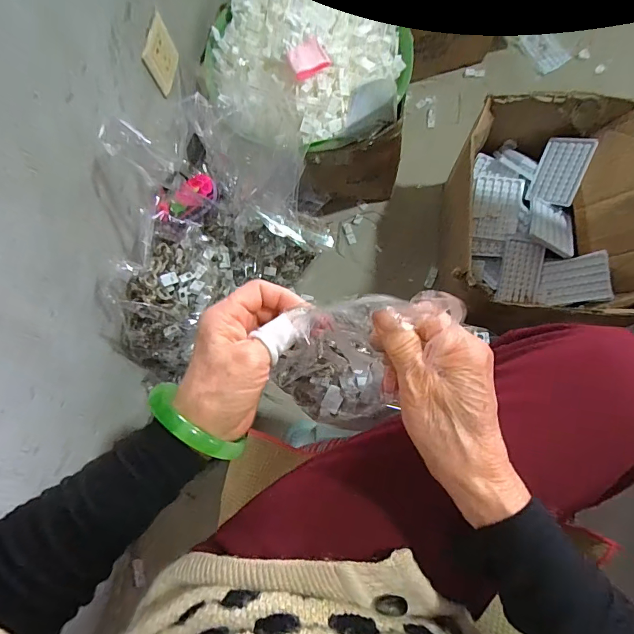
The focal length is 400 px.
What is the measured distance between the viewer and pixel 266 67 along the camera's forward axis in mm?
743

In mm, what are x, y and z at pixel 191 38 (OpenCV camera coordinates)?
(-245, -545, 792)

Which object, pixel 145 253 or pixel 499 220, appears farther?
pixel 499 220

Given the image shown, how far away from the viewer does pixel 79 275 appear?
59.0 cm

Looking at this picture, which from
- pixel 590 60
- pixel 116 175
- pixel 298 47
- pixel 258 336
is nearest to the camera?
pixel 258 336

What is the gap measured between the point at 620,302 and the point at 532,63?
0.770 metres

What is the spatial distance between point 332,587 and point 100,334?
55.0cm

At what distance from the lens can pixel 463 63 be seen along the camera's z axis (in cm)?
109.8

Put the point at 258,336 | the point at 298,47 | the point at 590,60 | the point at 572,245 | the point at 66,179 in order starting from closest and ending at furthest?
1. the point at 258,336
2. the point at 66,179
3. the point at 298,47
4. the point at 572,245
5. the point at 590,60

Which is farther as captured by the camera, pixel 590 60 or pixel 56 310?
pixel 590 60

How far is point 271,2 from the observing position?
0.741m

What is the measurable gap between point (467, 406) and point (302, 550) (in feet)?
0.518

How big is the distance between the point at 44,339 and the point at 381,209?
795 millimetres

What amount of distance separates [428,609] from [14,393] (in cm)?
51.6

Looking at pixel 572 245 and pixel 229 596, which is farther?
pixel 572 245

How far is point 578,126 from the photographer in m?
0.796

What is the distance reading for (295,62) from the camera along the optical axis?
27.41 inches

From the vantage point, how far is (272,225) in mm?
766

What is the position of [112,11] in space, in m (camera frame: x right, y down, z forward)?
(-0.277, -0.413, 0.547)

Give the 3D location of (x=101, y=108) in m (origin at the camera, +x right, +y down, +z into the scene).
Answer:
(-0.298, -0.287, 0.558)

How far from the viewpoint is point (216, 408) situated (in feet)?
0.831

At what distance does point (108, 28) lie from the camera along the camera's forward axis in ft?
1.796

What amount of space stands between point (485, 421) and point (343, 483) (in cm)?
12.7
